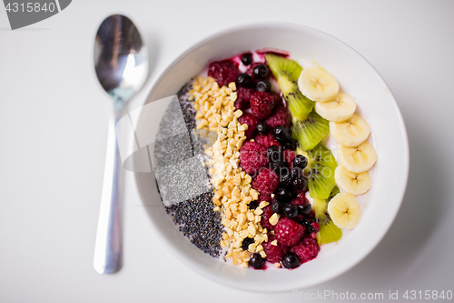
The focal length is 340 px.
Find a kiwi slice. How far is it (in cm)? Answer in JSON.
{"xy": [290, 85], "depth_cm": 21.6}
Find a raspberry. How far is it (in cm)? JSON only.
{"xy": [252, 157], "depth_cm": 20.8}
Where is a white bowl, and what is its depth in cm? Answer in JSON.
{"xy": [373, 112], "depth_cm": 20.6}
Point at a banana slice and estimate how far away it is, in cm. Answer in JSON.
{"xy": [337, 108], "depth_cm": 20.8}
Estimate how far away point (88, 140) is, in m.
0.246
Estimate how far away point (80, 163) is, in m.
0.246
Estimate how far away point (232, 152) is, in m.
0.214
